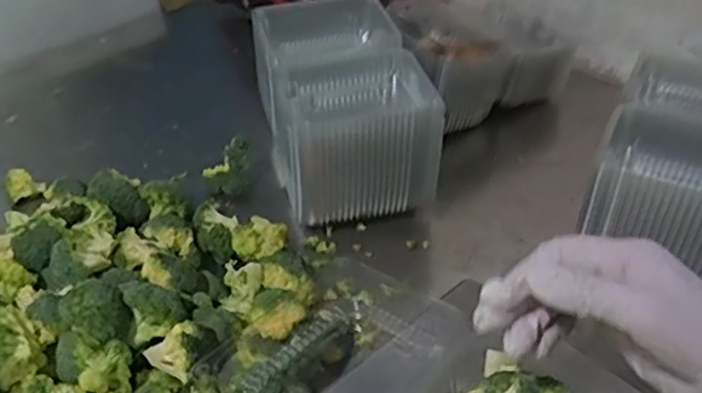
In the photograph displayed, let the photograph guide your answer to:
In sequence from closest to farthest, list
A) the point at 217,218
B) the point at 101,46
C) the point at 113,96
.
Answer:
the point at 217,218 < the point at 113,96 < the point at 101,46

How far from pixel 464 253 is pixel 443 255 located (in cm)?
2.9

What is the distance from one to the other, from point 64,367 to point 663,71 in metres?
0.740

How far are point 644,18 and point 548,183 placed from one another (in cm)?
36.0

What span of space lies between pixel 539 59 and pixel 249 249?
20.15 inches

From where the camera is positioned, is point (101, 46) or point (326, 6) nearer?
point (326, 6)

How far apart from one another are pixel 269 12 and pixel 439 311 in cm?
53.4

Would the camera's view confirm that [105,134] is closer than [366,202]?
No

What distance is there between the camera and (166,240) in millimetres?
751

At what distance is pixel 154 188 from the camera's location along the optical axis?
31.97 inches

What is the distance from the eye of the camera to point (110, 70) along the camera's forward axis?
117.1 centimetres

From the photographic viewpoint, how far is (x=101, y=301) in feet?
1.935

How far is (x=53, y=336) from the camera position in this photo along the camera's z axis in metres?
0.595

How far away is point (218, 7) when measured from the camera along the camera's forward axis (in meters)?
1.399

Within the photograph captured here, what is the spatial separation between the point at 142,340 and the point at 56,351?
7.5 centimetres

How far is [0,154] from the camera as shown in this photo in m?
0.945

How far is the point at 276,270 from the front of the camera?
706mm

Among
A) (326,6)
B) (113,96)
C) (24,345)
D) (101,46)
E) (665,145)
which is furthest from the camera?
(101,46)

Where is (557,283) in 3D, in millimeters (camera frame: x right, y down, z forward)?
(106, 45, 350)

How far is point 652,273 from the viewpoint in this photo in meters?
0.349

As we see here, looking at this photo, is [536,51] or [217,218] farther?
[536,51]

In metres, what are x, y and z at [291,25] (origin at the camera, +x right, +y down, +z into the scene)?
(-0.083, -0.235, 0.922)

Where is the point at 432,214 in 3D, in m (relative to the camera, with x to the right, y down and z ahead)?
(0.102, 0.023, 0.844)
